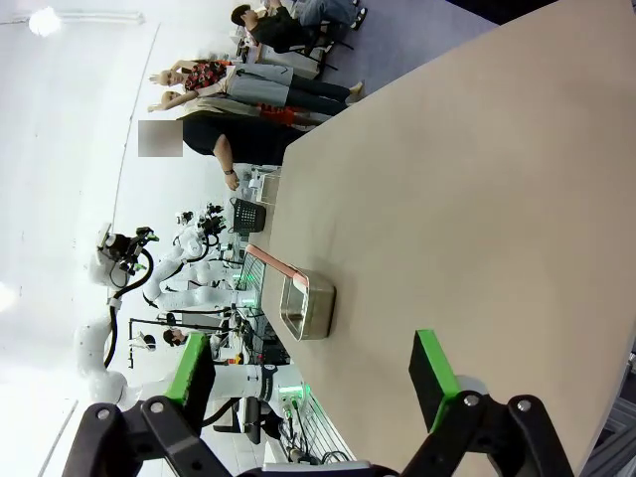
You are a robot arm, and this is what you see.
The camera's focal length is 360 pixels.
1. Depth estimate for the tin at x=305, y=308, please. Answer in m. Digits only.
0.63
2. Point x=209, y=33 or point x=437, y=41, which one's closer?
point x=437, y=41
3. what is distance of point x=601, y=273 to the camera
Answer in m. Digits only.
0.20
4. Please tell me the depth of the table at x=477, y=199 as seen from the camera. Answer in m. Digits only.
0.35
